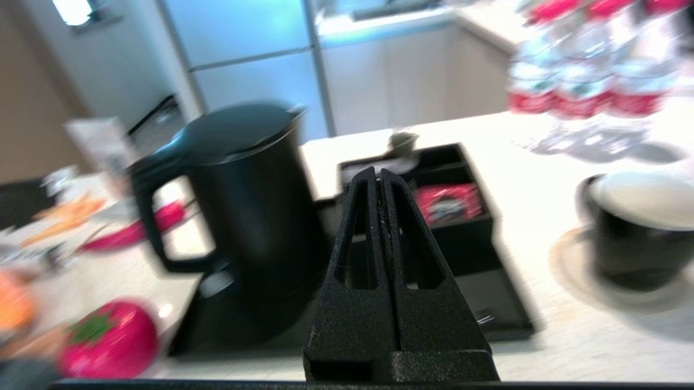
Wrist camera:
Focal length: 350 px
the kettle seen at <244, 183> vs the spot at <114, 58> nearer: kettle seen at <244, 183>
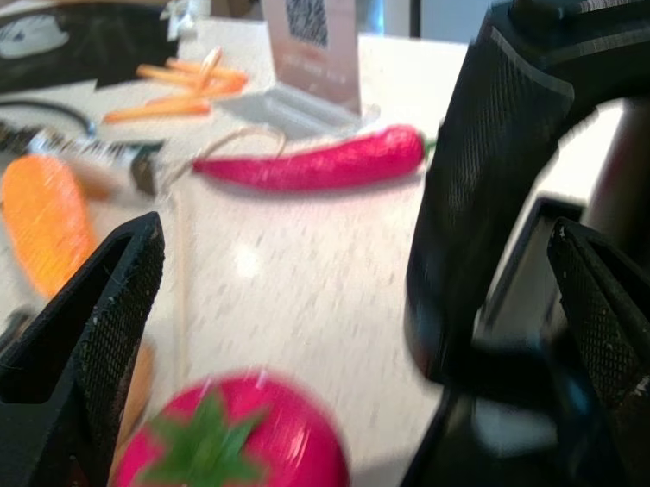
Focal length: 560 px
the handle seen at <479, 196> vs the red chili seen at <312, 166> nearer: handle
